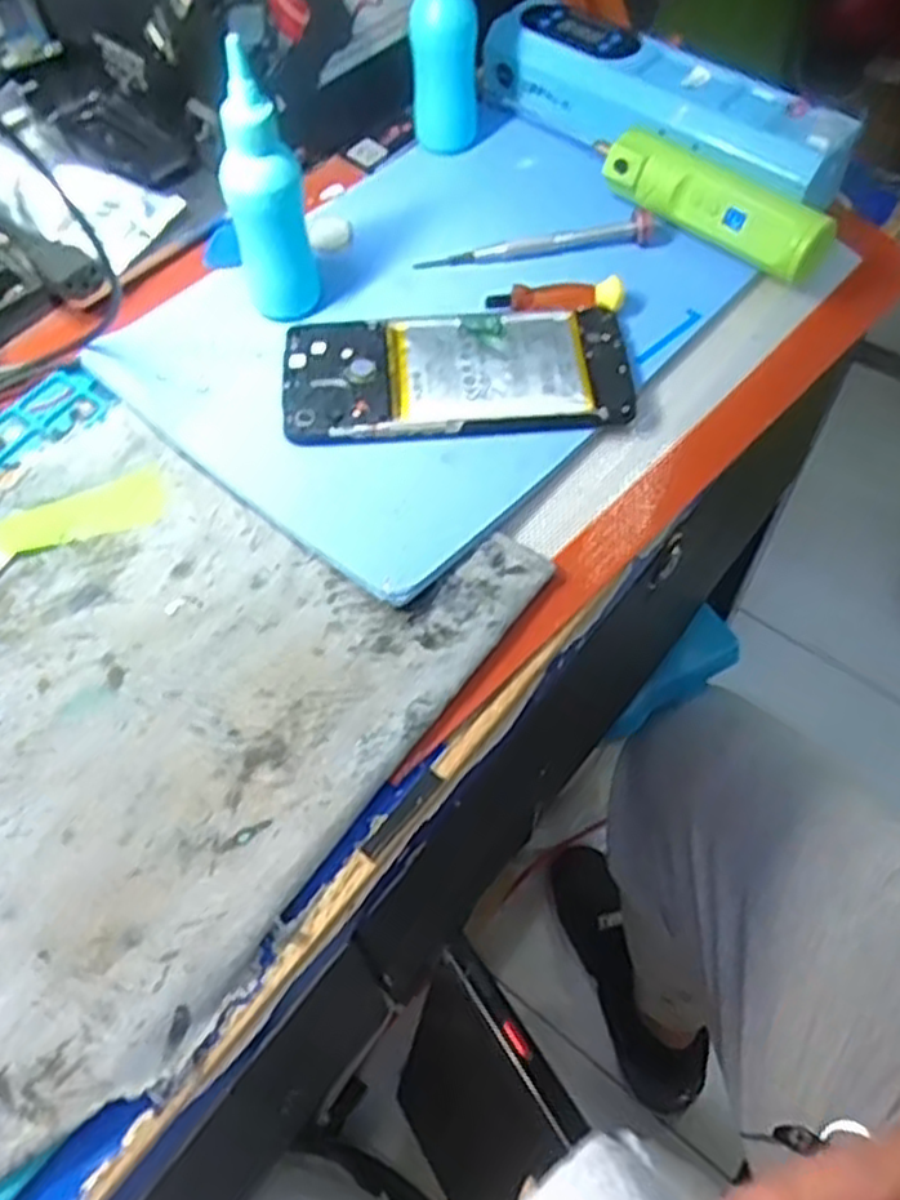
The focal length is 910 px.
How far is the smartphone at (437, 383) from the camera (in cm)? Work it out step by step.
Edge pixels: (282, 386), (631, 362)
Physical size parallel to the image plane ~ 16.2 cm
Size in pixels = sqrt((631 - 282)**2 + (386 - 362)**2) = 350 px
Depth = focal length * physical size / size in pixels = 910 * 16.2 / 350 = 42.1 cm
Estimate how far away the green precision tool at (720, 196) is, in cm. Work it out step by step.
Edge pixels: (603, 152), (822, 256)
Physical size parallel to the image plane ~ 12.3 cm
Size in pixels = sqrt((822 - 603)**2 + (256 - 152)**2) = 242 px
Depth = focal length * physical size / size in pixels = 910 * 12.3 / 242 = 46.3 cm
